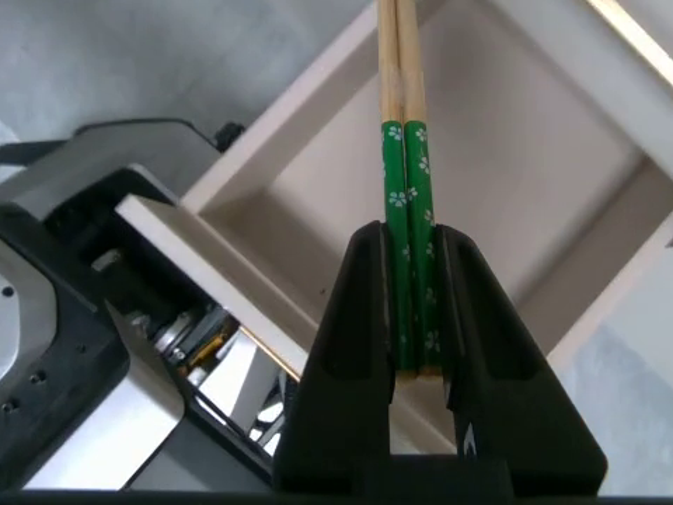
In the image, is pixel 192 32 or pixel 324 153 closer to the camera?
pixel 324 153

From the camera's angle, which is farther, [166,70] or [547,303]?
[166,70]

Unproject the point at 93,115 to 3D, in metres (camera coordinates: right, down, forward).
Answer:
(-0.472, -0.267, 0.935)

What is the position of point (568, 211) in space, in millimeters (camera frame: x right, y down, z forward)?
(271, -48, 513)

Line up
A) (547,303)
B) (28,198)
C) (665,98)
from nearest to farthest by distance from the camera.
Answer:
1. (665,98)
2. (547,303)
3. (28,198)

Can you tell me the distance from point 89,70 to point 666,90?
3.208ft

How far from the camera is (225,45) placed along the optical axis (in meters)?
0.910

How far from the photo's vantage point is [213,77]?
918 mm

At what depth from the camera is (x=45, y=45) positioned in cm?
92.9

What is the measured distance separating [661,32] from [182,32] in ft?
2.857

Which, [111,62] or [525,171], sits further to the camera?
[111,62]

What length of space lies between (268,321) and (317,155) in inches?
9.42

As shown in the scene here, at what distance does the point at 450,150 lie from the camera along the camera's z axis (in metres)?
0.526

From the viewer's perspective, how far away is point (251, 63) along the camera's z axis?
0.909 metres

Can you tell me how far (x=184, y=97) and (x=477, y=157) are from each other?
2.110 ft

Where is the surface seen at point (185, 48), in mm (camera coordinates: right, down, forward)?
(-291, -398, 918)

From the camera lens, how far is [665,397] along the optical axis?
890 mm

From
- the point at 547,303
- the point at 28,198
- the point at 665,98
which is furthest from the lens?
the point at 28,198

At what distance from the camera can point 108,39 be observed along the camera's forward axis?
36.41 inches

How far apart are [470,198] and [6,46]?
94.3 cm

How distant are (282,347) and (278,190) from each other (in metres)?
0.229

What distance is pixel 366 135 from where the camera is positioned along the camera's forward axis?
0.540 meters

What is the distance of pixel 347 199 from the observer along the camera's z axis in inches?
21.66
